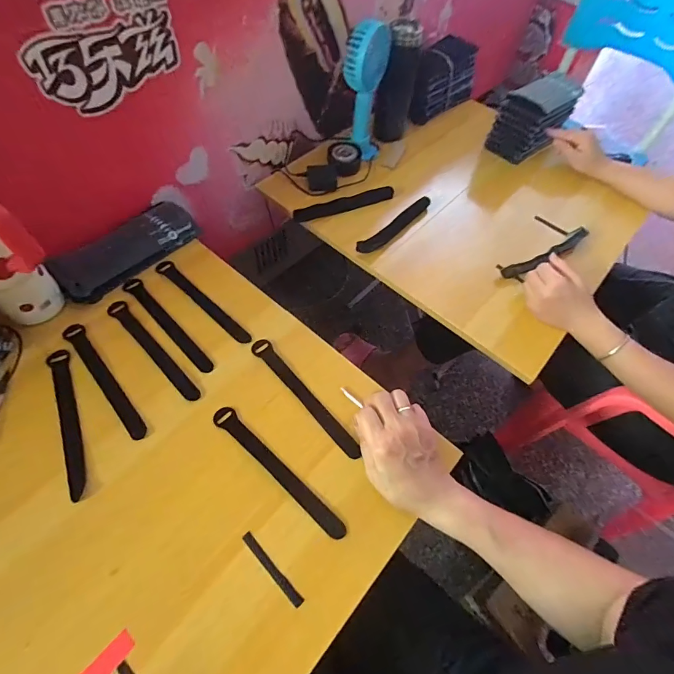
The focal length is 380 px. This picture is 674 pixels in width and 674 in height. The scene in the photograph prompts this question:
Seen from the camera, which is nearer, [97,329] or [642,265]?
[97,329]

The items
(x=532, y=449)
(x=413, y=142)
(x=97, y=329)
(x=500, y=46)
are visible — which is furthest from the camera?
(x=500, y=46)

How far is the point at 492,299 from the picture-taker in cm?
62.9

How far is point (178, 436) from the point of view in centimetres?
44.0

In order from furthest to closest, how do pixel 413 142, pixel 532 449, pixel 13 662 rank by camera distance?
pixel 532 449
pixel 413 142
pixel 13 662

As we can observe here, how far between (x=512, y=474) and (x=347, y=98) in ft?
2.87

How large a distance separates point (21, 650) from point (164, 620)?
122 millimetres

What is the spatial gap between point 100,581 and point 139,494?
8.1 centimetres

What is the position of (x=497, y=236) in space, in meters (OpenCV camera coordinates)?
(0.330, -0.206, 0.781)

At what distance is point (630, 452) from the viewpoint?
2.178 feet

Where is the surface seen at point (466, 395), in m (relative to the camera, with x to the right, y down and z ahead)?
(0.367, 0.165, 1.079)

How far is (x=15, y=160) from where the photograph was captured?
1.610 feet

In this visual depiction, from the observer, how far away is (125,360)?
48.9cm

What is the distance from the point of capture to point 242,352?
50.5 cm

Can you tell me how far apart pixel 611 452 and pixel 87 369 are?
86.9cm

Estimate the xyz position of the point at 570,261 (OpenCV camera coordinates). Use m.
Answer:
(0.440, -0.142, 0.718)

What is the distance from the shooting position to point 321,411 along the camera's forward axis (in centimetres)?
46.9

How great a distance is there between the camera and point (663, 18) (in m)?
0.93

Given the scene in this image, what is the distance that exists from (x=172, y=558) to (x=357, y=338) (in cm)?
83.0

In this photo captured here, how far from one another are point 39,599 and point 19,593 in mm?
19

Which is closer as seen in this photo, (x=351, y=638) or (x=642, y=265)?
(x=351, y=638)

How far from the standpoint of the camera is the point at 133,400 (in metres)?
0.46
